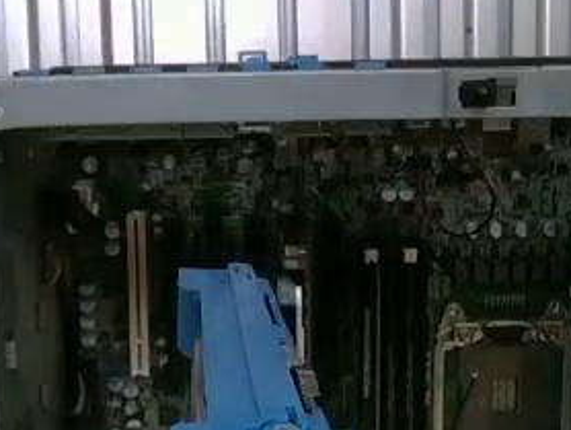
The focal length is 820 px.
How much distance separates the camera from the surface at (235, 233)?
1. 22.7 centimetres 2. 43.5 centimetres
2
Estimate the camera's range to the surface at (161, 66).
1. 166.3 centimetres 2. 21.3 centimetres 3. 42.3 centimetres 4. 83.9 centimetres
3
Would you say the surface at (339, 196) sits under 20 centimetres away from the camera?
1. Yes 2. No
2
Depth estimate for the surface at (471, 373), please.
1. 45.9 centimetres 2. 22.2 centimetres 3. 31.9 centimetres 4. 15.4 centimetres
1
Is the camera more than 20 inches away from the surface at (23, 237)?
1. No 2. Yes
1
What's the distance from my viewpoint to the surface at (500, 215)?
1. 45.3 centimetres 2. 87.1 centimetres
1
